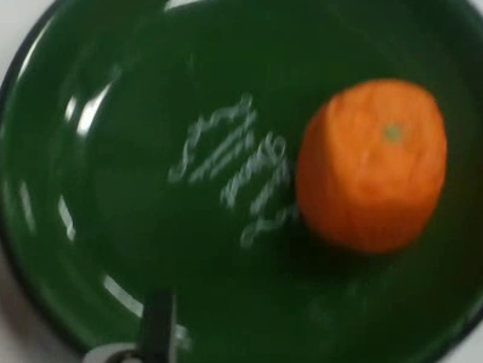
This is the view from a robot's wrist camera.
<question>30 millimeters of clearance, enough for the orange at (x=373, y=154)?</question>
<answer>No.</answer>
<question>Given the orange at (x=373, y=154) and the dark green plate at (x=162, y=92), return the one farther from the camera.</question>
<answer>The dark green plate.</answer>
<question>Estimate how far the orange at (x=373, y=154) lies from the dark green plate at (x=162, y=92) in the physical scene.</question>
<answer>Approx. 0.108 meters.</answer>
